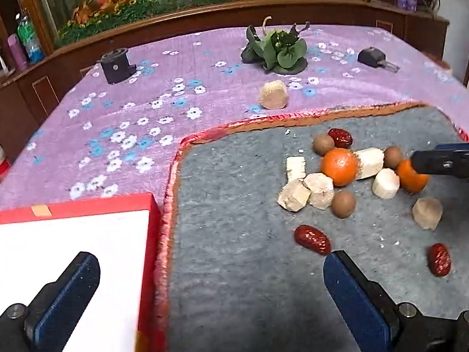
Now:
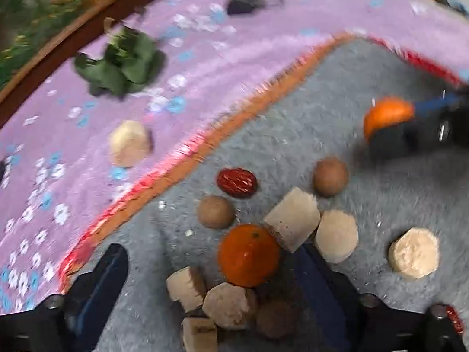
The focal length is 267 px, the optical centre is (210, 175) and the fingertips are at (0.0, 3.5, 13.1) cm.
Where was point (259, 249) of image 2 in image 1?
[348, 164]
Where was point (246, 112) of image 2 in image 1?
[354, 112]
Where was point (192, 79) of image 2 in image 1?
[323, 83]
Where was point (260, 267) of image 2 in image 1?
[344, 174]
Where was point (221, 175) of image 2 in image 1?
[332, 130]
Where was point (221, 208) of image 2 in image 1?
[328, 142]
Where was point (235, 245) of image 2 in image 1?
[335, 156]
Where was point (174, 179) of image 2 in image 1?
[300, 123]
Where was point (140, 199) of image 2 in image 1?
[273, 123]
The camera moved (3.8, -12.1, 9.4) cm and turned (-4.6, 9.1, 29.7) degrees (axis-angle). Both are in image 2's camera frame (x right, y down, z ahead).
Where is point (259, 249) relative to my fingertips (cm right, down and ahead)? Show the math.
In image 1: (348, 164)
Lens distortion: too large to triangulate
Depth ≈ 13.3 cm
Right of the camera ≈ 2.6 cm
Down from the camera ≈ 3.8 cm
Offset = (right, down, depth) - fingertips = (2.6, 3.8, 13.3) - (0.0, 3.5, 13.1) = (2.6, 0.3, 0.2) cm
Would the fingertips close on that exact spot? maybe
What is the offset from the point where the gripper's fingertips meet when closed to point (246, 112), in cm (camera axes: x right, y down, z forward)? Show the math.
In image 1: (354, 112)
Lens distortion: too large to triangulate
Depth ≈ 21.8 cm
Right of the camera ≈ 3.0 cm
Down from the camera ≈ -5.3 cm
Offset = (right, down, depth) - fingertips = (3.0, -5.3, 21.8) - (0.0, 3.5, 13.1) = (3.0, -8.8, 8.7) cm
Would the fingertips close on that exact spot? no
